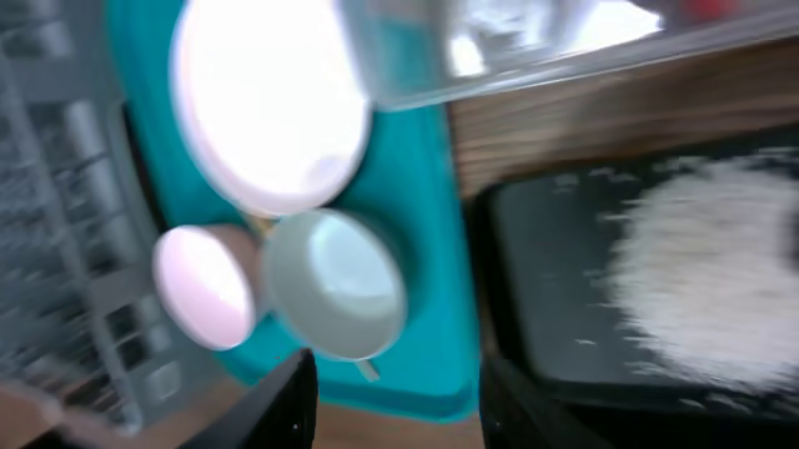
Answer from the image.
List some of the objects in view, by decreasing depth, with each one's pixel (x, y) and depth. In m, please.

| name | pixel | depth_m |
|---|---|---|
| gray dish rack | [121, 195] | 0.378 |
| white plate | [270, 104] | 0.319 |
| teal tray | [405, 178] | 0.293 |
| black tray | [544, 242] | 0.261 |
| clear plastic container | [410, 53] | 0.253 |
| white rice pile | [703, 268] | 0.224 |

